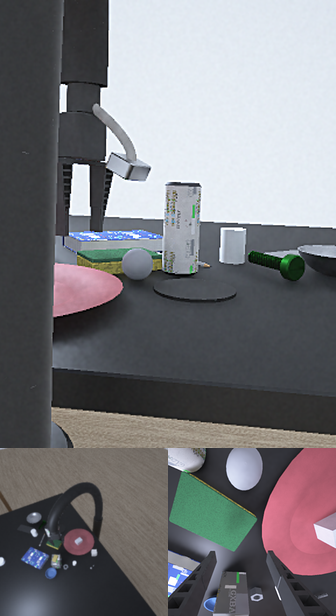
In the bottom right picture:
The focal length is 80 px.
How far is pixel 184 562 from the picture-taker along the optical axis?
14.5 centimetres

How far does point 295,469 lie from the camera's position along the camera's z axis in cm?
11.2

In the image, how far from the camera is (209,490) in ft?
0.308

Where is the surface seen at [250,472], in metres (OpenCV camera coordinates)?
(-0.003, -0.060, 0.081)

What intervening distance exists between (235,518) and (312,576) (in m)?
0.264

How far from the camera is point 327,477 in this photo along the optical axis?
13.2 centimetres

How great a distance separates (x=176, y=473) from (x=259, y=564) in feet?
0.729

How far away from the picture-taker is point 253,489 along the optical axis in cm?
12.5

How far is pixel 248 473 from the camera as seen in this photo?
0.265 ft

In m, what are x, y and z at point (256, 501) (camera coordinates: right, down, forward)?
(0.006, -0.050, 0.133)

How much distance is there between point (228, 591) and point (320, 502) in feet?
0.749

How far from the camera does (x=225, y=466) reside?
4.18 inches

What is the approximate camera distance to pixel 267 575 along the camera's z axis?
213mm

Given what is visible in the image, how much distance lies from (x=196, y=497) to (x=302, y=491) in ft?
0.499

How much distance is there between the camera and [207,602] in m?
0.215

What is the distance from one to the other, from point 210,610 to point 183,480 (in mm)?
329

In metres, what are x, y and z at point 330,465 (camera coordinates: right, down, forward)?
(0.103, -0.090, 0.121)

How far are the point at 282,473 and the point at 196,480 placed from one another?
0.387 feet
